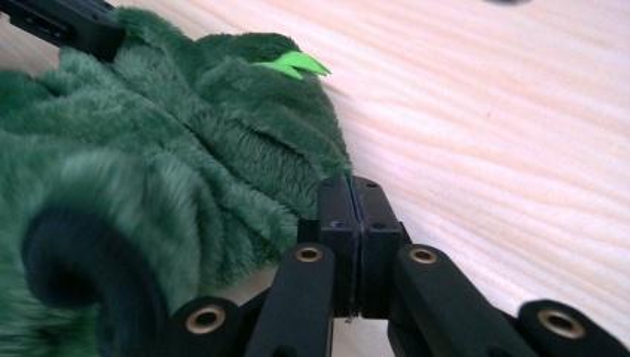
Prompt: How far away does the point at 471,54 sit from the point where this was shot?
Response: 19.9 cm.

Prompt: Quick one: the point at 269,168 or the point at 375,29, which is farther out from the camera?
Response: The point at 375,29.

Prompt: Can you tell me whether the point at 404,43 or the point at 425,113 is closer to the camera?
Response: The point at 425,113.

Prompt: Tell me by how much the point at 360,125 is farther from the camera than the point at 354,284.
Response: 9.4 cm.

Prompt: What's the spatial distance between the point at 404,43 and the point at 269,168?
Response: 14.5 cm.

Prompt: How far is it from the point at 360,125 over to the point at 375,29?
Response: 8.5 cm.

